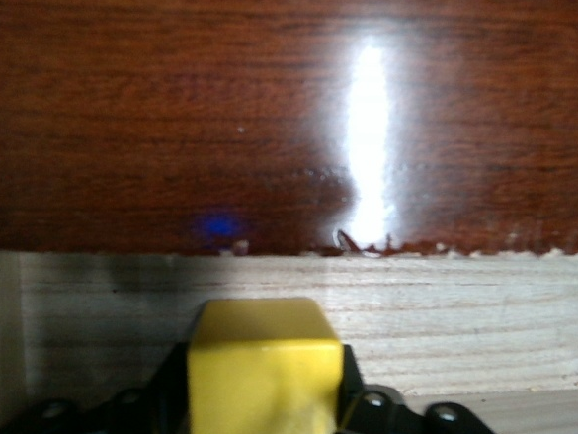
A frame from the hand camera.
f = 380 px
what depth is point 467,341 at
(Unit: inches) I'd say 7.2 inches.
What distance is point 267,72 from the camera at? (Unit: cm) 7.9 centimeters, roughly.
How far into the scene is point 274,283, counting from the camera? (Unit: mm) About 170 millimeters.
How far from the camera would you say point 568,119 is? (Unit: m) The depth is 0.086 meters.
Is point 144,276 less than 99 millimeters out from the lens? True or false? false
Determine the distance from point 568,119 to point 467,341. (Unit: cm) Approximately 12.9 centimeters.
